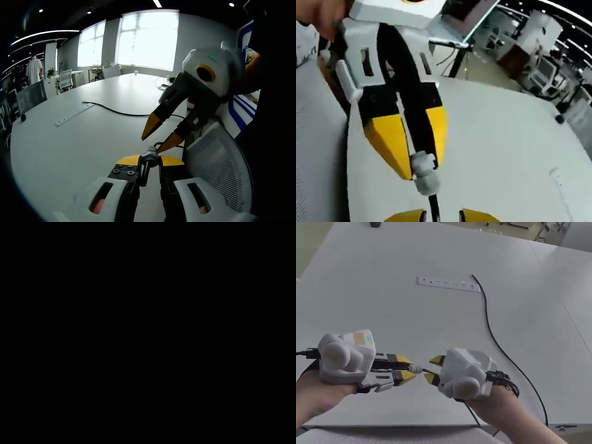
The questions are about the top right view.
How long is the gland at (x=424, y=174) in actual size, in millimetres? 34 mm
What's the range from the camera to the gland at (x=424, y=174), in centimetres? 11.6 cm
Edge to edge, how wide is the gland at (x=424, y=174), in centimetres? 1.7 cm
